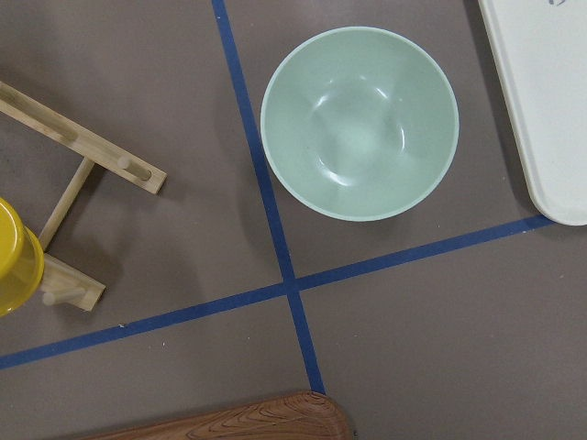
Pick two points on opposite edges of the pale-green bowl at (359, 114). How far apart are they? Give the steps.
Physical span ~ 13.3 cm
Opposite edges: (260, 123), (458, 123)
Span in the image = 458 - 260 = 198 px
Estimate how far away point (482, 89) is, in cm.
34.5
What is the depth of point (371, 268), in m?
0.338
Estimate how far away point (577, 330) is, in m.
0.335
